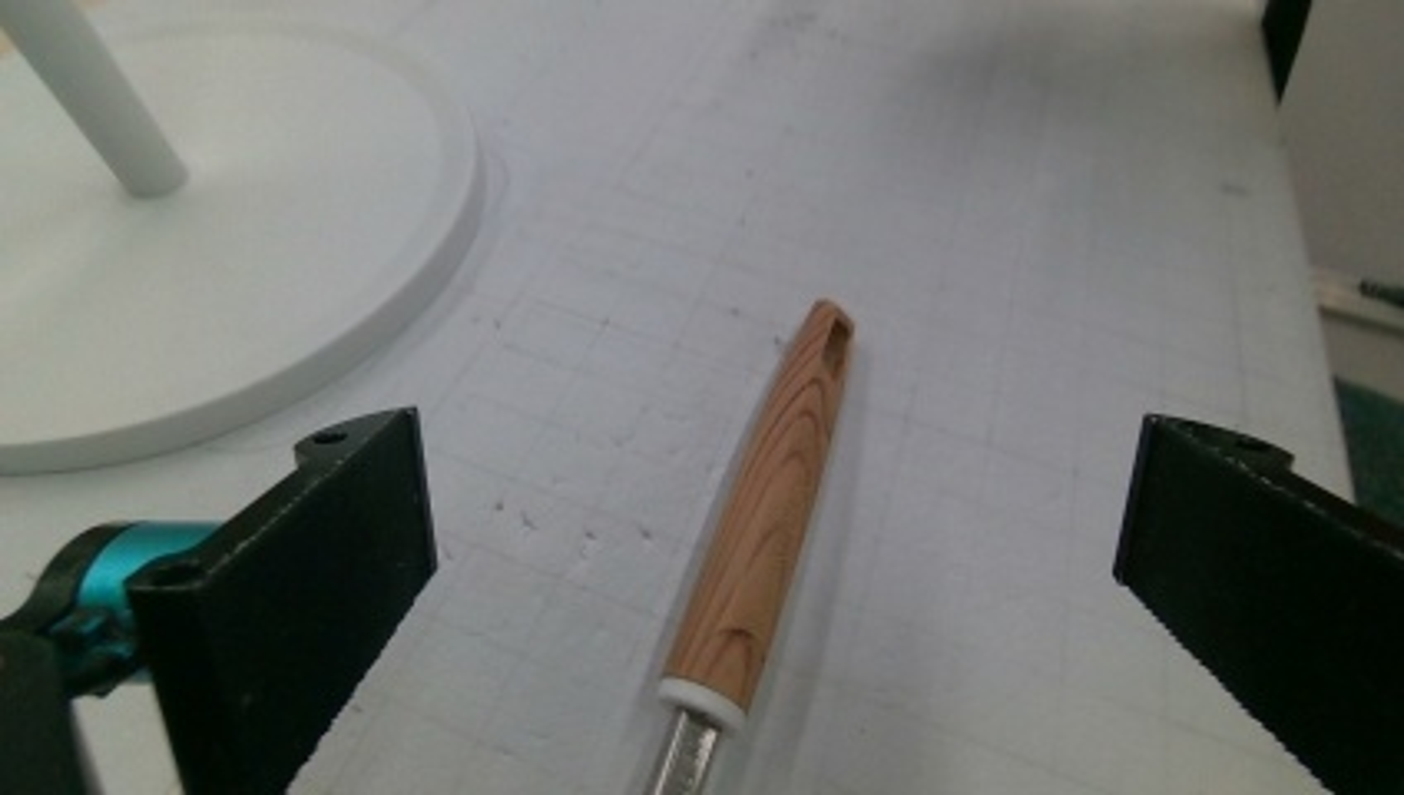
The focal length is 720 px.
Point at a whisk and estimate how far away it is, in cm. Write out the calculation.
Position in the image: (769, 498)
Edge pixels: (713, 539), (795, 566)
Apparent size = sqrt((795 - 713)**2 + (566 - 539)**2) = 86 px
Real size ~ 2.0 cm
Depth = focal length * real size / apparent size = 720 * 2.0 / 86 = 16.7 cm
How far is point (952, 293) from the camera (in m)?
0.24
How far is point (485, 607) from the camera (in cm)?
17.0
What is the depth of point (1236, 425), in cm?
21.1
